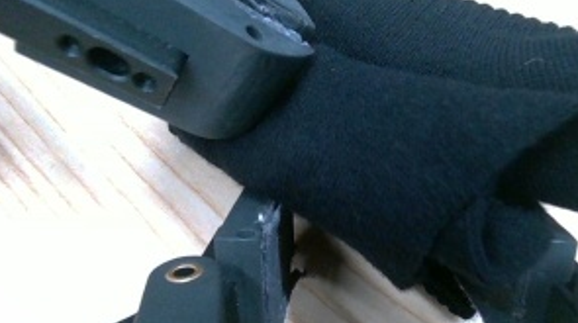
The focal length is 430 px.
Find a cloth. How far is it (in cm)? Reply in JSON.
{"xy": [467, 114], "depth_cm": 6.2}
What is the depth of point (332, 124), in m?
0.073
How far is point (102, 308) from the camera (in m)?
0.101
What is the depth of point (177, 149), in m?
0.121
